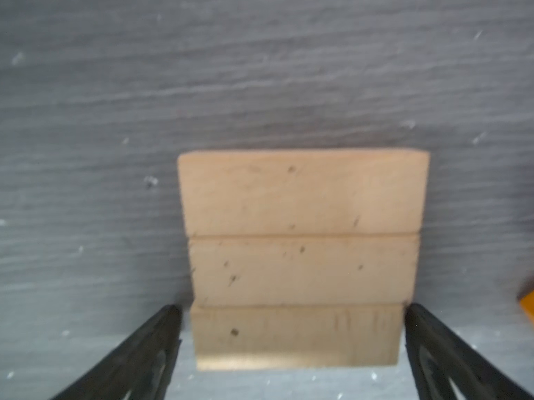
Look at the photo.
Camera-to-plain tan block at <266, 337> range (cm)? No need to be exact. Number only.
8

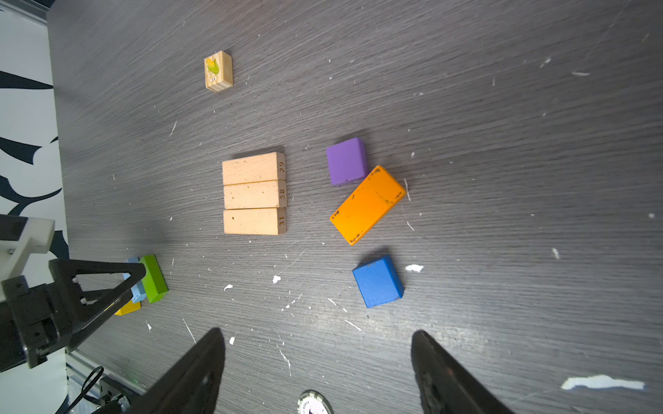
Camera-to-orange wooden brick at <378, 193> range (cm)? No need to be exact. Number only.
18

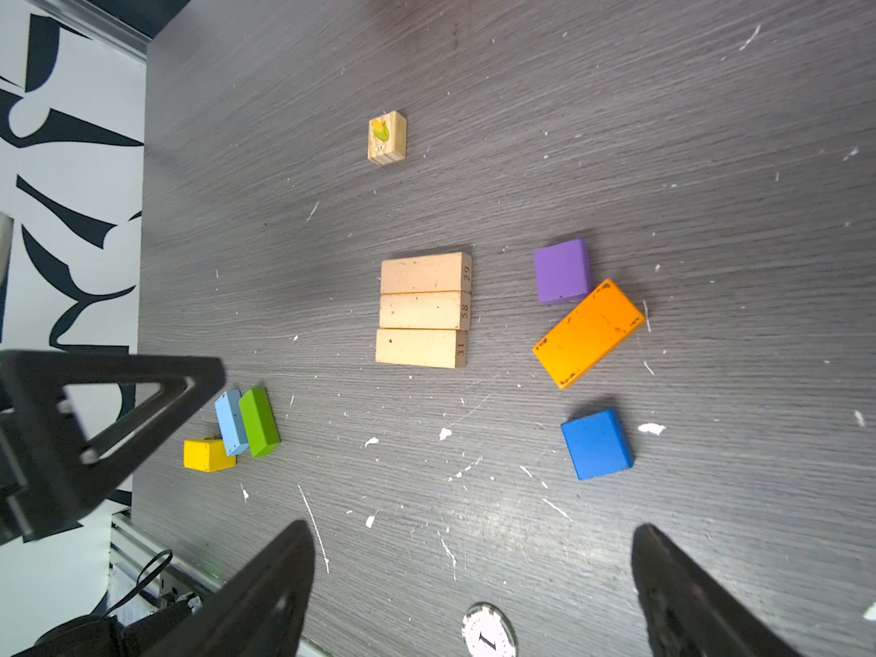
Camera-to-white round token range (cm)? No need to be exact. Number only.
24

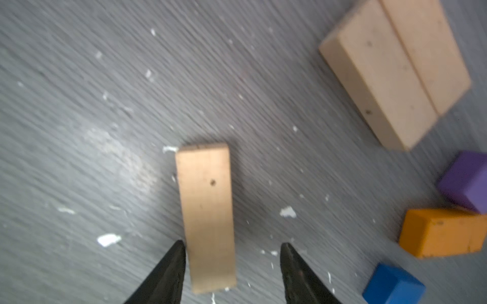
Camera-to-blue cube range (cm)? No need to be exact. Number only.
12

